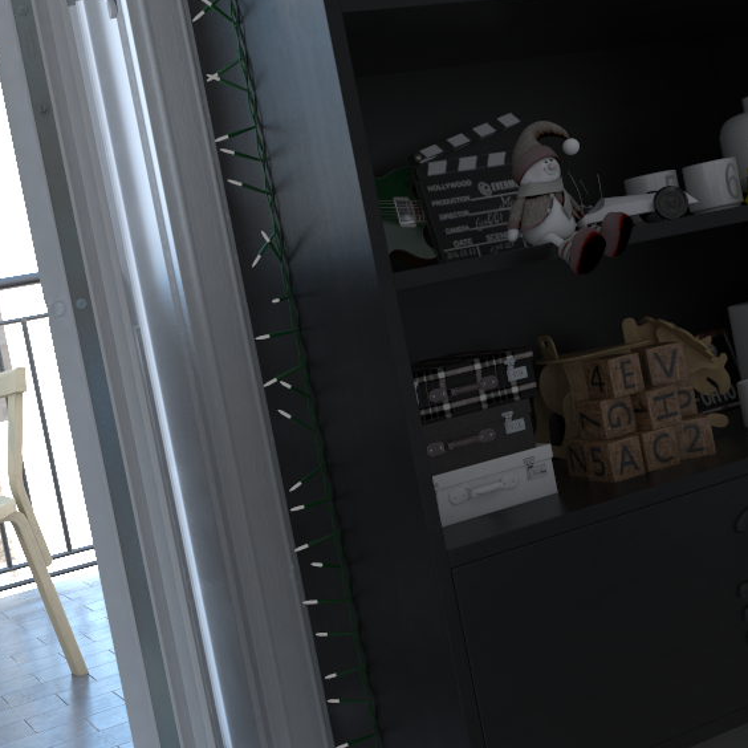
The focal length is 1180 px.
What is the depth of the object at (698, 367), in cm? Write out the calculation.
Edge pixels: (567, 363), (729, 389)
Actual size ≈ 25.1 cm
Size in the image = √((729 − 567)² + (389 − 363)²) = 164 px
Depth = focal length × actual size ÷ size in the image = 1180 × 25.1 ÷ 164 = 180.6 cm
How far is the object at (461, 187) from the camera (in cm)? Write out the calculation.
Edge pixels: (468, 129), (468, 257)
Actual size ≈ 17.8 cm
Size in the image = 257 − 129 = 128 px
Depth = focal length × actual size ÷ size in the image = 1180 × 17.8 ÷ 128 = 164.1 cm
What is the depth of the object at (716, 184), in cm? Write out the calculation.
Edge pixels: (685, 190), (740, 179)
Actual size ≈ 7.4 cm
Size in the image = √((740 − 685)² + (190 − 179)²) = 56 px
Depth = focal length × actual size ÷ size in the image = 1180 × 7.4 ÷ 56 = 155.9 cm
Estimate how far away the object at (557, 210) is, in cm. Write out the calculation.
Edge pixels: (573, 137), (574, 272)
Actual size ≈ 15.4 cm
Size in the image = √((574 − 573)² + (272 − 137)²) = 135 px
Depth = focal length × actual size ÷ size in the image = 1180 × 15.4 ÷ 135 = 134.6 cm
